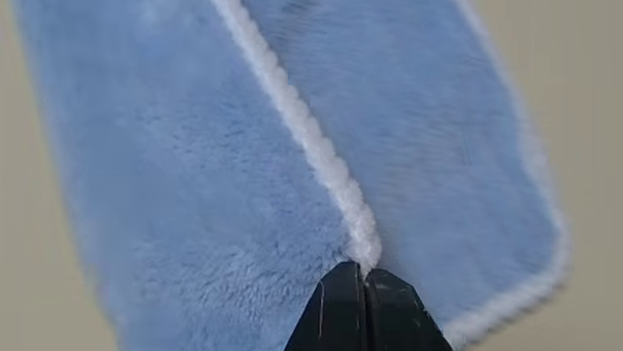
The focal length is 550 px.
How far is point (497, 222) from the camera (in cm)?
17.1
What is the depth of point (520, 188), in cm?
17.8
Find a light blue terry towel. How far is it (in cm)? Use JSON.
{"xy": [277, 98], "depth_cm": 16.6}
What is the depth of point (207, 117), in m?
0.16
